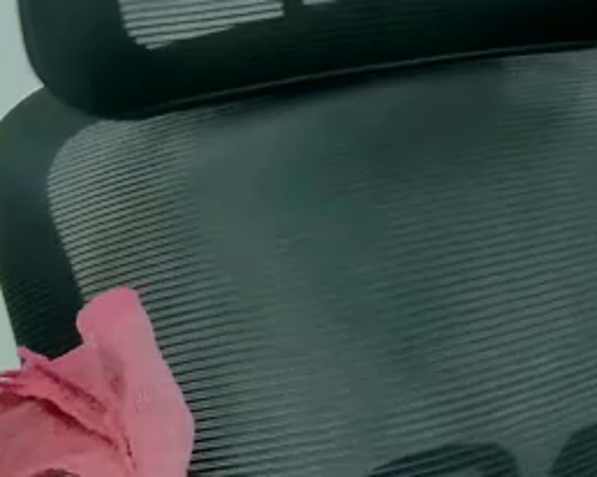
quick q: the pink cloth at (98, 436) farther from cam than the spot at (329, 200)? no
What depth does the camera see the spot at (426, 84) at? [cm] ~21.1 cm
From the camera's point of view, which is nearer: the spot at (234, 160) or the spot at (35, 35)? the spot at (35, 35)
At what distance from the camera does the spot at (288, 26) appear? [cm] ~17.9 cm
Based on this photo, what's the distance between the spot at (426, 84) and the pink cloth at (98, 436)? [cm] ~23.7 cm
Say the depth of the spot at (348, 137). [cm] ~20.1 cm
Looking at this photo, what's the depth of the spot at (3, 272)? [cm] ~15.7 cm
